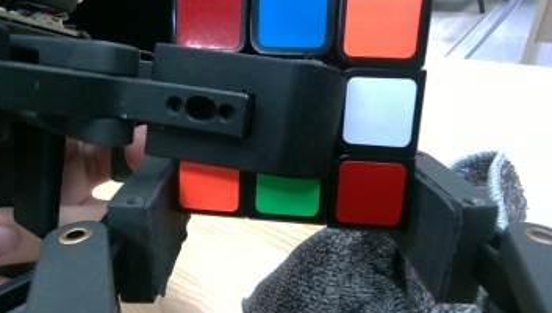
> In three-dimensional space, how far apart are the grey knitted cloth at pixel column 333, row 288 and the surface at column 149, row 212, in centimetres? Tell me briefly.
9.9 centimeters
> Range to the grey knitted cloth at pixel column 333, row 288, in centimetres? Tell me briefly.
I'd say 14.4 centimeters.
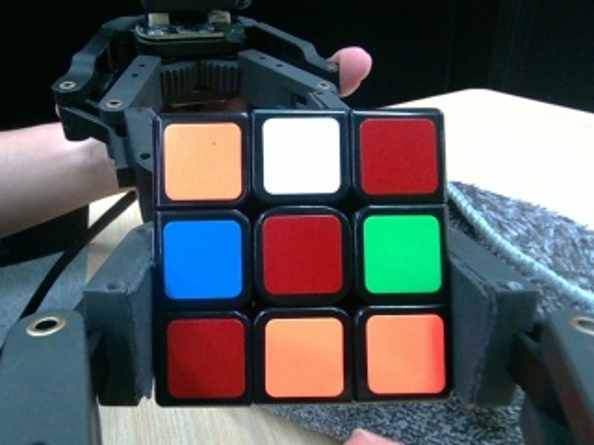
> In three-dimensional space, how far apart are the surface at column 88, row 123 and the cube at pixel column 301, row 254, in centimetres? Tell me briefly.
9.6 centimeters
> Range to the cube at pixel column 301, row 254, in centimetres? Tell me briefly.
I'd say 8.7 centimeters.
